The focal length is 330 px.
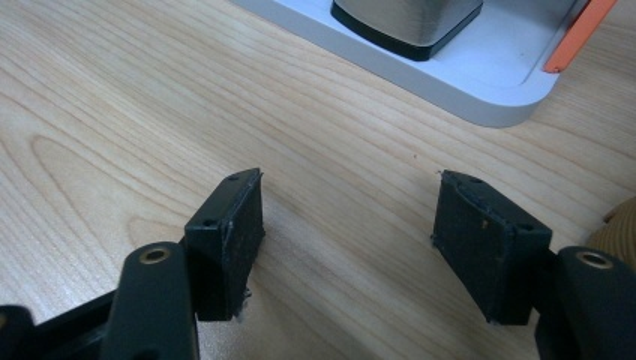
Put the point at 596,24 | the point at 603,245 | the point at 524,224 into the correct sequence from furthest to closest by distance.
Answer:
the point at 596,24
the point at 603,245
the point at 524,224

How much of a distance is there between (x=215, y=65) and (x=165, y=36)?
3.4 centimetres

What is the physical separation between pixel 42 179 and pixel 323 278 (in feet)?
0.350

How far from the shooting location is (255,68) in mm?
146

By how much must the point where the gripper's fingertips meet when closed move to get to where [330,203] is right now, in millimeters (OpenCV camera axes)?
(-4, 2, 0)

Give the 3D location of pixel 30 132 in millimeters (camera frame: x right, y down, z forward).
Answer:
(-113, -18, 127)

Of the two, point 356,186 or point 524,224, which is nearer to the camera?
point 524,224

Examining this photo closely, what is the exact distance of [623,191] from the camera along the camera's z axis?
116 millimetres

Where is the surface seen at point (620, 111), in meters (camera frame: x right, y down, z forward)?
(0.126, -0.028, 0.135)

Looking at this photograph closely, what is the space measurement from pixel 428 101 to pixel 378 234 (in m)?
0.064

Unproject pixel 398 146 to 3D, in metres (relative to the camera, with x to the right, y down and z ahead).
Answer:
(0.031, -0.013, 0.125)

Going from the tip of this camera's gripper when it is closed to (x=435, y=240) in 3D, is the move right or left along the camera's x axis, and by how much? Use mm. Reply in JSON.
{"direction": "right", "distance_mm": 29}

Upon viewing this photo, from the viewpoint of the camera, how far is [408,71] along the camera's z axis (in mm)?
132

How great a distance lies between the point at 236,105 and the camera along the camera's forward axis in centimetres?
13.5

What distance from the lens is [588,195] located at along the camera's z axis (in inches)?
4.52

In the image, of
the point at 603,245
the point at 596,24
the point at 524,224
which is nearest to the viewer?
the point at 524,224

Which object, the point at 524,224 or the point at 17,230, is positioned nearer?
the point at 524,224

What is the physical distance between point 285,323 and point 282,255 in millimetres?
20

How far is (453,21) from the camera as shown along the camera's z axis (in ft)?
0.422

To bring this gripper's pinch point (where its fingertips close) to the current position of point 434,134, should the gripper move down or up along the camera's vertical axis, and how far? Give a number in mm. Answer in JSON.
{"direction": "up", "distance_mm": 24}

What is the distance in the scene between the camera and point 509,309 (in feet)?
0.222

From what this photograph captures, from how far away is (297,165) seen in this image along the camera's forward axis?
120 millimetres

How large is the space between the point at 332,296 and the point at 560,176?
3.72 inches

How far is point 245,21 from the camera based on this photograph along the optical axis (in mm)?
162

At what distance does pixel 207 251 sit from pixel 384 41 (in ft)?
0.355

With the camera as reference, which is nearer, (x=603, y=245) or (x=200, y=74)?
(x=603, y=245)

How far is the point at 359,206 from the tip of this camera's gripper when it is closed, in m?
0.006
